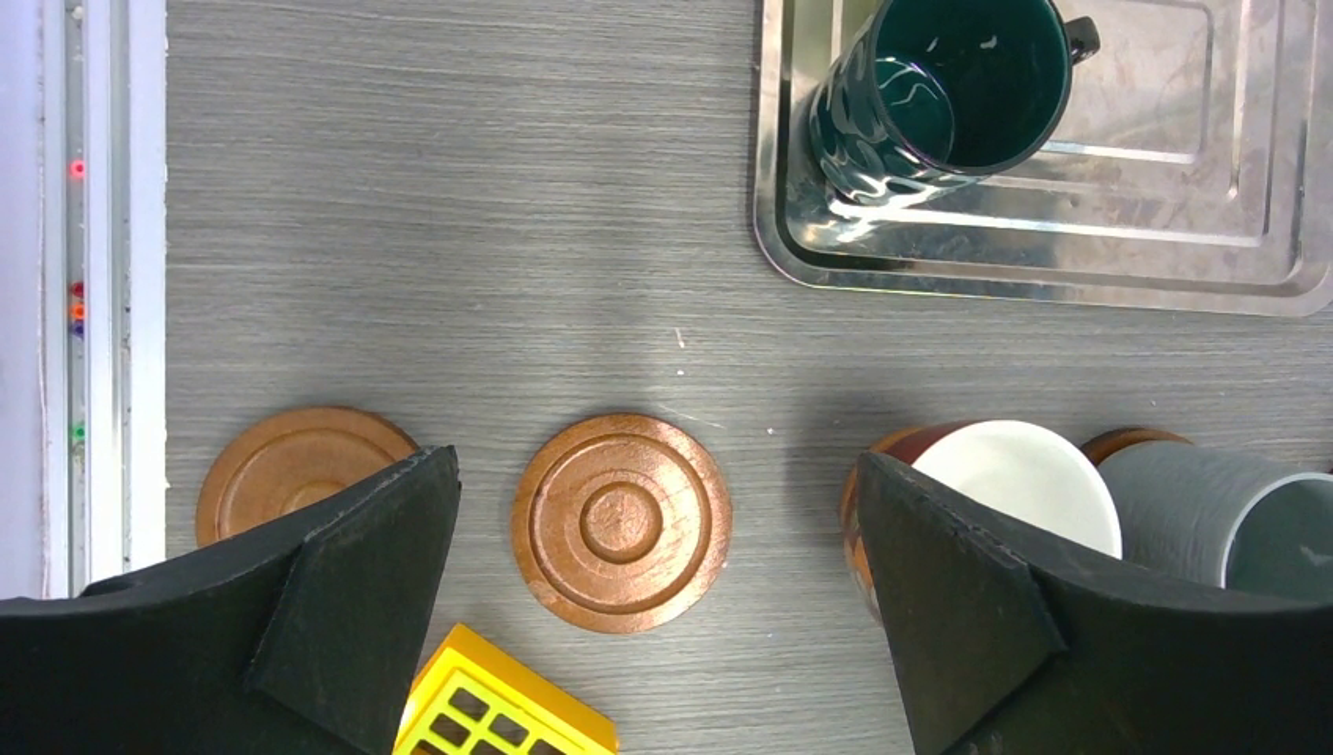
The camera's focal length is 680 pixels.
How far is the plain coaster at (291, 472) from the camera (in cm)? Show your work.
Actual size ≈ 9.1 cm
Edge pixels: (199, 498), (388, 420)
Apparent size = √((388 − 199)² + (498 − 420)²) = 204 px
Distance = focal length × actual size / apparent size = 680 × 9.1 / 204 = 30.3 cm
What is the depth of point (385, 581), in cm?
11.1
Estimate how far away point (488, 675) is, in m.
0.307
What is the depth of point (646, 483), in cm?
33.9
